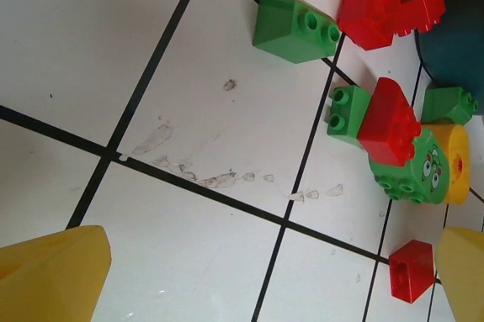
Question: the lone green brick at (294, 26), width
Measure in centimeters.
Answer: From the image, the width of the lone green brick at (294, 26) is estimated at 4.4 cm.

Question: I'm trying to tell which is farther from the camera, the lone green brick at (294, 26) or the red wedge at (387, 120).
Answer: Between the lone green brick at (294, 26) and the red wedge at (387, 120), the one lying at greater depth is the red wedge.

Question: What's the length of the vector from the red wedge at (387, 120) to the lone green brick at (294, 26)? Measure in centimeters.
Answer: As the crow flies, the red wedge at (387, 120) to the lone green brick at (294, 26) is 8.3 cm.

